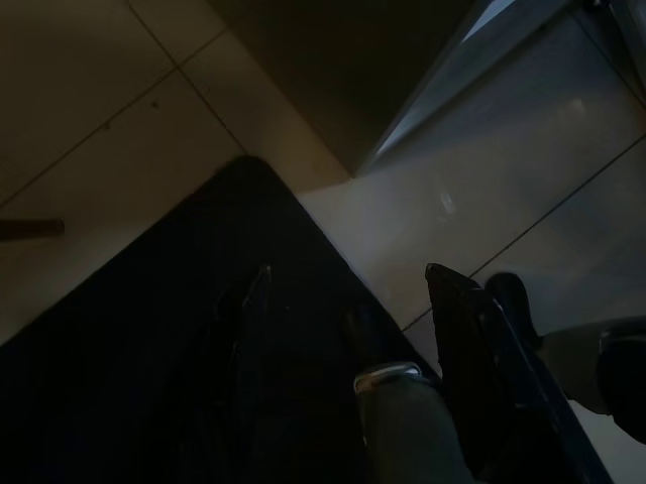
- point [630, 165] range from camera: 654 mm
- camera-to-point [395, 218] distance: 660 mm
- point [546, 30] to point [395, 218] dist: 391 mm
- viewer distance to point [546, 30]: 647 mm
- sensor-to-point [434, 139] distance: 651 mm
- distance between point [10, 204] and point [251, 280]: 772 mm
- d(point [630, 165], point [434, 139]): 326 mm
